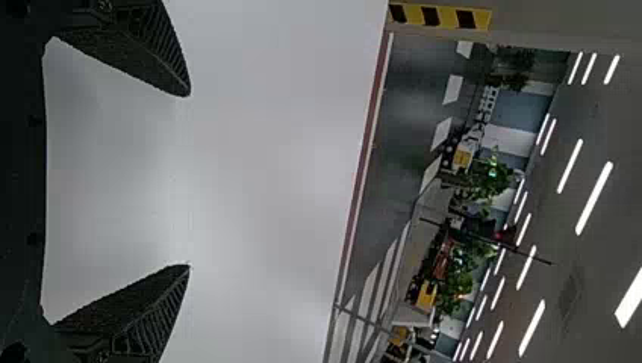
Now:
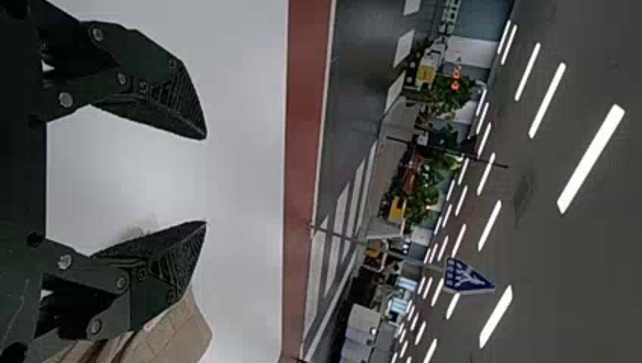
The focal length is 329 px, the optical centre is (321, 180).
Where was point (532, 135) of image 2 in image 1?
[578, 232]
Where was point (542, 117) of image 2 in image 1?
[590, 213]
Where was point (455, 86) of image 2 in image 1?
[492, 173]
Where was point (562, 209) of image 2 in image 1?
[622, 323]
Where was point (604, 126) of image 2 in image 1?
out of view
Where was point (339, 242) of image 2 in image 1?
[363, 327]
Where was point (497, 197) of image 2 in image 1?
[540, 295]
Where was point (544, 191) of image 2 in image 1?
[596, 296]
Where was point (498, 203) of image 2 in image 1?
[542, 303]
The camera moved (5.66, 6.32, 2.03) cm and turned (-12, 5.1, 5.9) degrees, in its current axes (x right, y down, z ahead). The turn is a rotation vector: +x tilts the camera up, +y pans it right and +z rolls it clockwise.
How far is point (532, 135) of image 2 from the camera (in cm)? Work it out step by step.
Same point in image 1: (578, 232)
Lens distortion: small
Without the rotation = (578, 232) rotated by (12, -5.1, -5.9) degrees = (533, 138)
Parallax in y = 138 - 135 = 3 px, too small to triangulate
Estimated depth ~ 570.1 cm
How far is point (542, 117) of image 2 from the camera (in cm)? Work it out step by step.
Same point in image 1: (590, 213)
Lens distortion: small
Without the rotation = (590, 213) rotated by (12, -5.1, -5.9) degrees = (545, 119)
Parallax in x = 545 - 542 = 3 px, too small to triangulate
Estimated depth ~ 546.0 cm
